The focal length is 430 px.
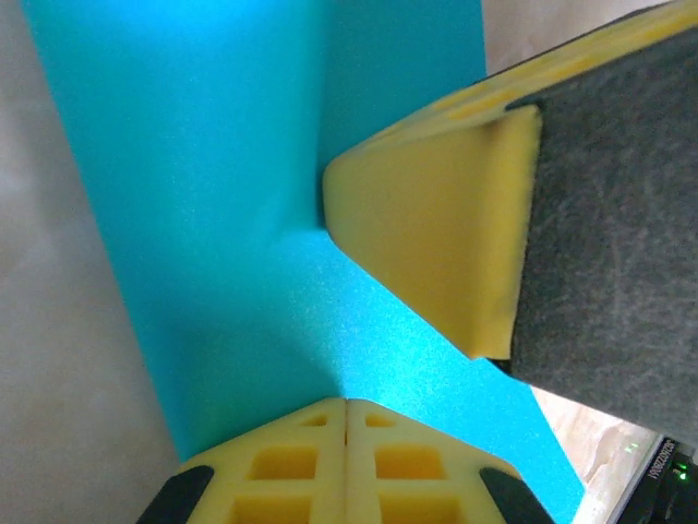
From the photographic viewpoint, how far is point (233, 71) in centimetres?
6.4

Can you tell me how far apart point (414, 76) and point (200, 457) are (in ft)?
0.266

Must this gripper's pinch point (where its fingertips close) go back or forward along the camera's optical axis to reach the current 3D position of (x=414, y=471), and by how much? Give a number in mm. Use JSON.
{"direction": "back", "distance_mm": 20}

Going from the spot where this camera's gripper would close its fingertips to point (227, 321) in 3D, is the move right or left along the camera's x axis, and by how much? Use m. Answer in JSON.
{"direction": "left", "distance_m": 0.020}

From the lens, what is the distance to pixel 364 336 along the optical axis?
0.306 feet

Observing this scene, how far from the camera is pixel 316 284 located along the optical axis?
8.2cm

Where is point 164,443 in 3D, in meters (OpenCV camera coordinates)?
(-0.029, 0.029, 0.070)

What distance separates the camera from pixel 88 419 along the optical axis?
0.202 ft

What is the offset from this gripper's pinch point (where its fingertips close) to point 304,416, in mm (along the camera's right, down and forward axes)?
(-8, -5, -11)

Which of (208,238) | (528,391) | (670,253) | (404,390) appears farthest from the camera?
(528,391)

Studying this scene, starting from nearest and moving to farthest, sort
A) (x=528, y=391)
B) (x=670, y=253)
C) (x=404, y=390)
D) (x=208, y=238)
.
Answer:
(x=670, y=253) → (x=208, y=238) → (x=404, y=390) → (x=528, y=391)

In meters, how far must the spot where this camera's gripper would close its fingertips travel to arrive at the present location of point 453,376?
0.039

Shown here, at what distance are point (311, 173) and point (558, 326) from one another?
0.047 m

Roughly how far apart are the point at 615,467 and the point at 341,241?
282mm

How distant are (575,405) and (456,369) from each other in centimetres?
10.8

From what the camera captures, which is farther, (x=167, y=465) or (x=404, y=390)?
(x=404, y=390)

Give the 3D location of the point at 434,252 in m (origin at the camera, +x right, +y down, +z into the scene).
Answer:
(0.012, -0.002, 0.057)

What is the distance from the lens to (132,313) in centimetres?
6.2

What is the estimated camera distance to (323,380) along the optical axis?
0.290ft

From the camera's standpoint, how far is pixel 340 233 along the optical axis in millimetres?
75

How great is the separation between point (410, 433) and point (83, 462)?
0.169 ft

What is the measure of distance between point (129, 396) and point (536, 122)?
6.6cm

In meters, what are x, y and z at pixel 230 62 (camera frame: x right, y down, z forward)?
(-0.016, -0.030, 0.063)

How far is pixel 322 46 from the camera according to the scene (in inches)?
2.85

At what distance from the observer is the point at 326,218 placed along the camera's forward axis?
0.255ft

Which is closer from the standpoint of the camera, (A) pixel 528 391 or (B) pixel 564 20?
(B) pixel 564 20

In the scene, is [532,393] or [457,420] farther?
[532,393]
